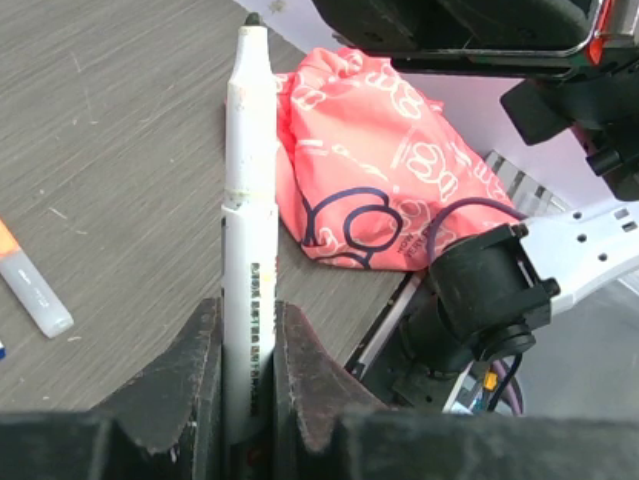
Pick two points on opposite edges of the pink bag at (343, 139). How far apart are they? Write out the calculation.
Real size ≈ 22.0 cm
Opposite edges: (292, 72), (426, 248)
Size in pixels = sqrt((426 - 292)^2 + (248 - 72)^2) = 221 px
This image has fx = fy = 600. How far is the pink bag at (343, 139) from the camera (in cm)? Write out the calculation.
Depth = focal length * real size / size in pixels = 600 * 22.0 / 221 = 59.7 cm
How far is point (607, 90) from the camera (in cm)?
20.4
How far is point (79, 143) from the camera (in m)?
0.550
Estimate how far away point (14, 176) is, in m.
0.510
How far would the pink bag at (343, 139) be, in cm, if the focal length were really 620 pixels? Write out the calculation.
Depth = focal length * real size / size in pixels = 620 * 22.0 / 221 = 61.7 cm
